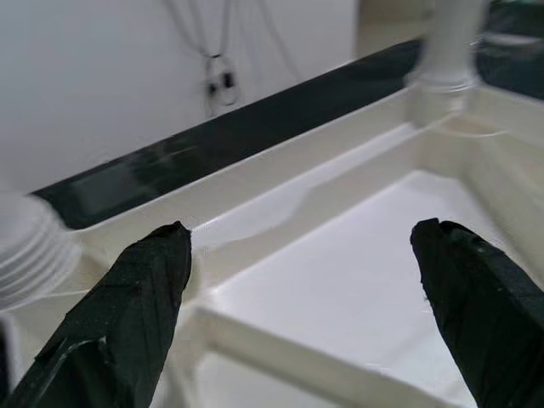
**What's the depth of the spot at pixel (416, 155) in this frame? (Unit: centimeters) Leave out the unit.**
30.2

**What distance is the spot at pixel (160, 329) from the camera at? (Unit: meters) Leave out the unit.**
0.081

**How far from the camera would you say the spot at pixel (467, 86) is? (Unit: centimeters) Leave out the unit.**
31.5

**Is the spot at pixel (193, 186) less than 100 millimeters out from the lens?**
No.

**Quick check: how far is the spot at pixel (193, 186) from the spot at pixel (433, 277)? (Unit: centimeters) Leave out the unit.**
16.9

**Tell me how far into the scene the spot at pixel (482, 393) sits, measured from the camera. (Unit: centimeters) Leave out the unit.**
7.2

